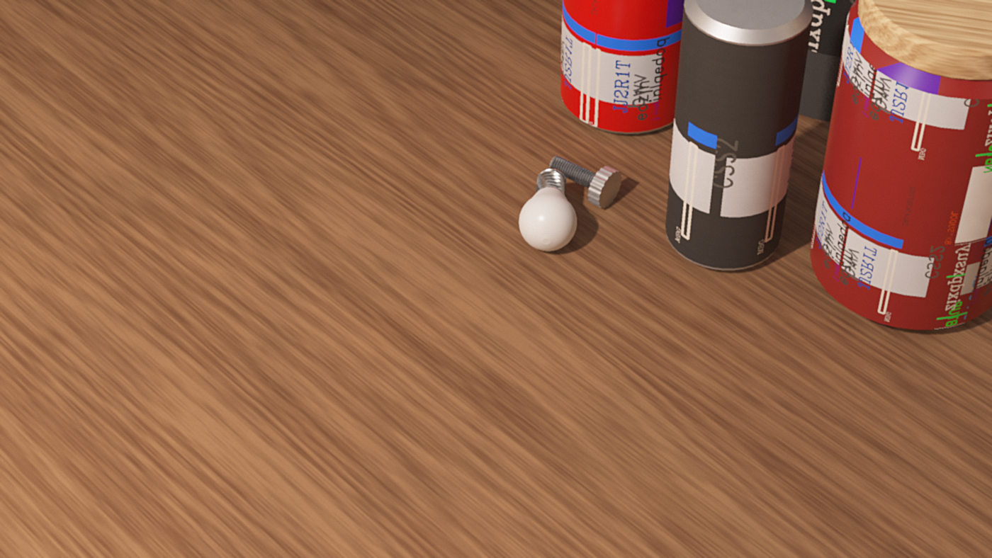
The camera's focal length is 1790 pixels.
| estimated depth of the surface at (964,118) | 695 millimetres |
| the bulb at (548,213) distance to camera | 804 millimetres |
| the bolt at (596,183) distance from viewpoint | 832 millimetres |
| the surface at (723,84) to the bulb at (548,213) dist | 110 millimetres |
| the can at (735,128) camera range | 750 millimetres |
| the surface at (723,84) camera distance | 736 millimetres |
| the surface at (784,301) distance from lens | 798 millimetres |
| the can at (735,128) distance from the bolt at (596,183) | 100 millimetres |
